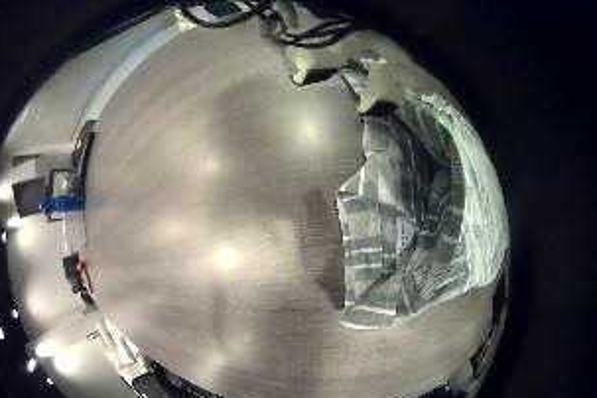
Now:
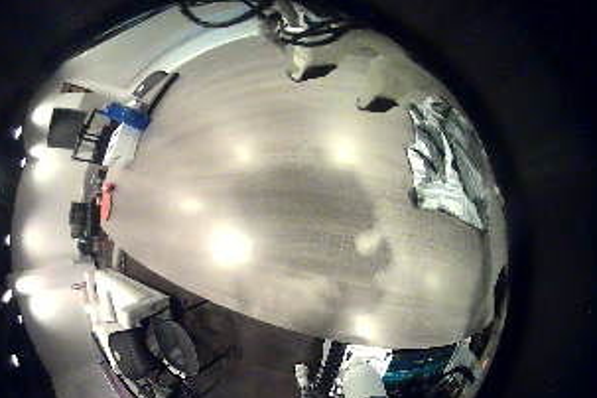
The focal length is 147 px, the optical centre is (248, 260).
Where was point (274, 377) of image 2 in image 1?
hidden
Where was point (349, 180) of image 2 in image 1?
[237, 295]
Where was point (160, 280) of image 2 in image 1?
hidden
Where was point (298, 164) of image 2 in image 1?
[181, 278]
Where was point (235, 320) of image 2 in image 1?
hidden
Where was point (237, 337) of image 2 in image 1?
hidden
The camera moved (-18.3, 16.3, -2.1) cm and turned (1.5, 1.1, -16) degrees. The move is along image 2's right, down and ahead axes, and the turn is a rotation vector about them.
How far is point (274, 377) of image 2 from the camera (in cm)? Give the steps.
Same point in image 1: hidden, so can't triangulate
Estimated depth: about 112.3 cm
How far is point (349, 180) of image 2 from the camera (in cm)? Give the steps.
Same point in image 1: (237, 295)
Lens distortion: too large to triangulate
Estimated depth: about 18.2 cm
